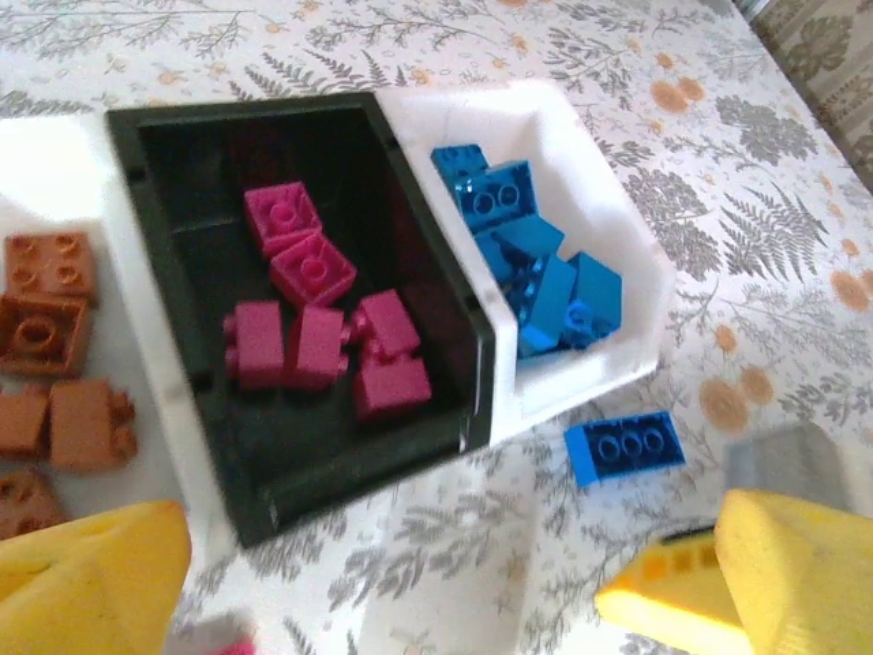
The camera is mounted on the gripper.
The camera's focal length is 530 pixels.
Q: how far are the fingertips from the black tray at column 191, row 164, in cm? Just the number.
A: 22.0
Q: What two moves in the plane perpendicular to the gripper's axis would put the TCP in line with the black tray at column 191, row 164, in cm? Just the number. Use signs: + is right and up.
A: [-11.8, 3.4]
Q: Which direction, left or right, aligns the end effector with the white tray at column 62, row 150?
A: left
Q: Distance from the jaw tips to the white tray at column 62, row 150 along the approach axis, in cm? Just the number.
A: 14.8
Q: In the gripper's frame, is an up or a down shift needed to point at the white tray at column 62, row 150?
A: up
